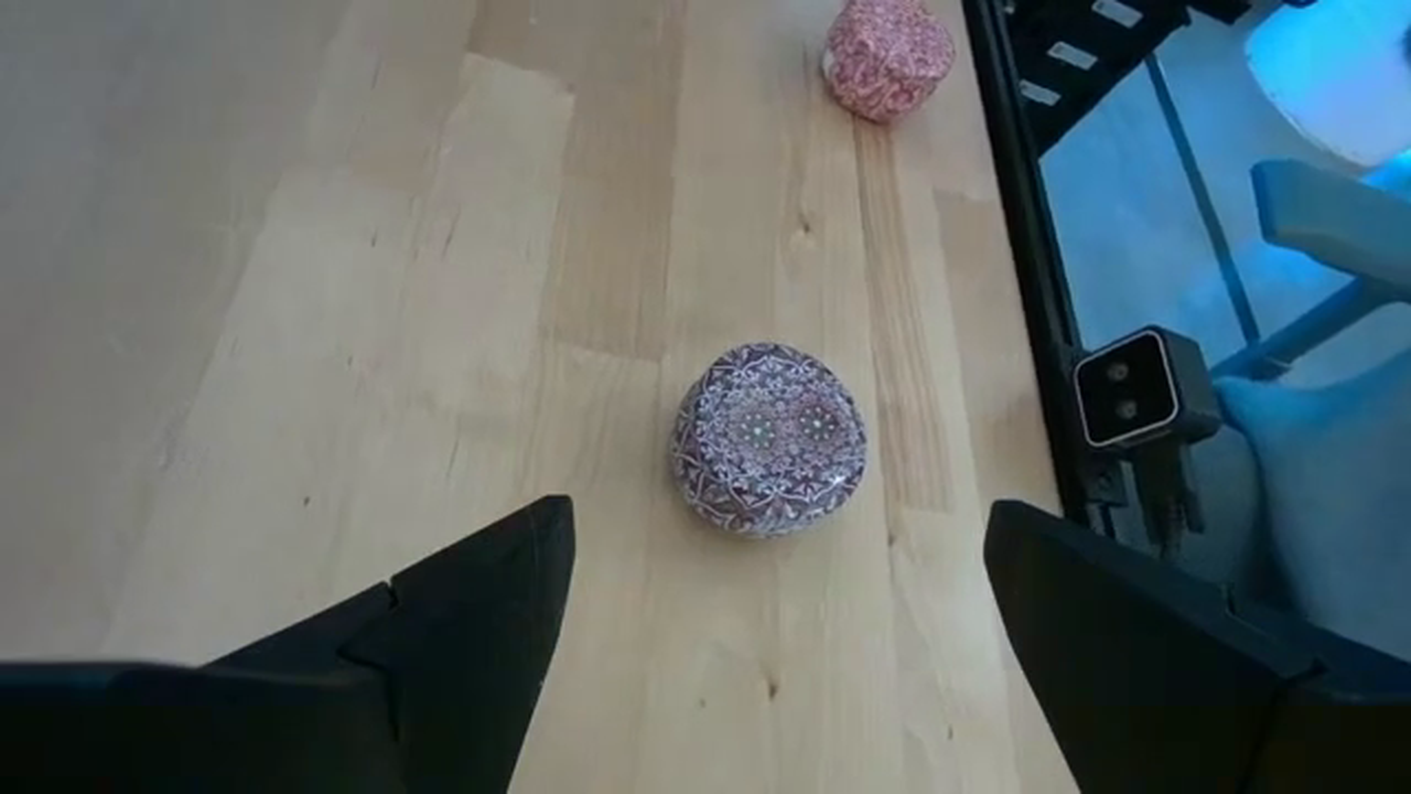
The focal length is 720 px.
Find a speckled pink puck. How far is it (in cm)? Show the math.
Position in the image: (768, 437)
Opposite edges: (674, 475), (852, 404)
Size in the image = sqrt((852 - 674)^2 + (475 - 404)^2) = 192 px
Physical size ≈ 6.6 cm
Depth = focal length * physical size / size in the image = 720 * 6.6 / 192 = 24.8 cm
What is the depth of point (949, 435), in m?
0.31
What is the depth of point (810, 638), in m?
0.25
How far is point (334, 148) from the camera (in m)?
0.26
